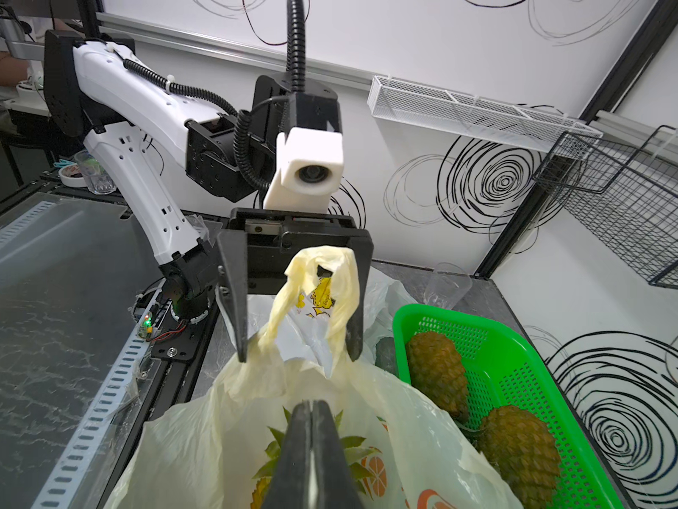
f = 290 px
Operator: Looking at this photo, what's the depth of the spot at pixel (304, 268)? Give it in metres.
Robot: 0.163 m.
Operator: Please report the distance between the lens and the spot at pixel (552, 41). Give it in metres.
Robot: 0.587 m.
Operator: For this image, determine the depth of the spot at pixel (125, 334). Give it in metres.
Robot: 0.460 m.
